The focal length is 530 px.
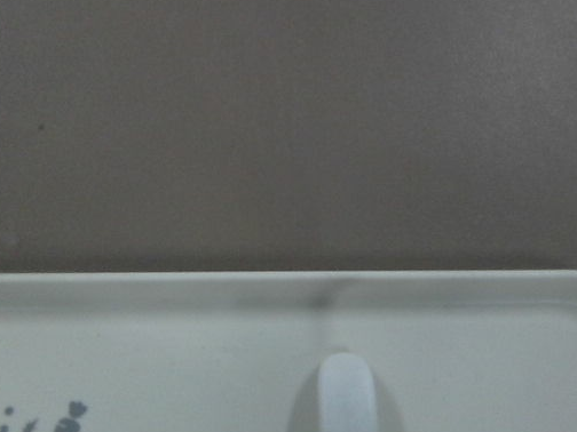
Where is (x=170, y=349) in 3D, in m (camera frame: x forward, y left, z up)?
(0.172, 0.037, -0.042)

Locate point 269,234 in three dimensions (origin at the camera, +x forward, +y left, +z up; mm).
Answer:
(186, 7, -7)

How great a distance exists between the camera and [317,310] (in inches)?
7.02

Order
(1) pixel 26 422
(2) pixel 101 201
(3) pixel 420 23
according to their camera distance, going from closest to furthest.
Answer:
(1) pixel 26 422 < (2) pixel 101 201 < (3) pixel 420 23

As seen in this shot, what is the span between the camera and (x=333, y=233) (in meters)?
0.188

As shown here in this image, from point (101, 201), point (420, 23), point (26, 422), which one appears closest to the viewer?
point (26, 422)

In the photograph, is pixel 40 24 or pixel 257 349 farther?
pixel 40 24

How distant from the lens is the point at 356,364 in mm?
169

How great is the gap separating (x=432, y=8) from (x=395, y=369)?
147 mm

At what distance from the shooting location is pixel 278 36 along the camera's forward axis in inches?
8.27

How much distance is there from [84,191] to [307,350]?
93 millimetres

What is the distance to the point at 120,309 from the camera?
0.174m

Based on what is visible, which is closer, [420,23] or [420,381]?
[420,381]

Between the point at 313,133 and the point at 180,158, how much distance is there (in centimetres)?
5.0

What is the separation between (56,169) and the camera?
0.188m

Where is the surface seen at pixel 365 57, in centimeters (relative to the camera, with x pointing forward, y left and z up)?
(21.0, -3.1, 6.3)

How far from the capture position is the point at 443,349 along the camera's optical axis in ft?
0.582

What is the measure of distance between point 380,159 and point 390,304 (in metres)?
0.054

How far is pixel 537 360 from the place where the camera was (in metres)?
0.178

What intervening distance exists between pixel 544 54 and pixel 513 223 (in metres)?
0.078

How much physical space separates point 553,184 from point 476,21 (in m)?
0.076

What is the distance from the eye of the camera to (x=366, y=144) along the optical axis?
0.199m

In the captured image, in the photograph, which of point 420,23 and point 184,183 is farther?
point 420,23
